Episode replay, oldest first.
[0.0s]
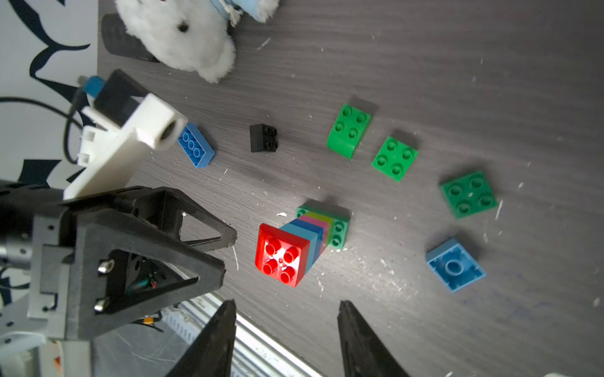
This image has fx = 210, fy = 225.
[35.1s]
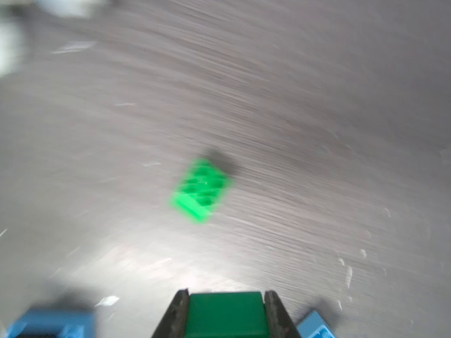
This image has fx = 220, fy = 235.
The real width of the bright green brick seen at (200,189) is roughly 3.3 cm.
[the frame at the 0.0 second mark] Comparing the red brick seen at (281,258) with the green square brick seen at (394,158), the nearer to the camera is the red brick.
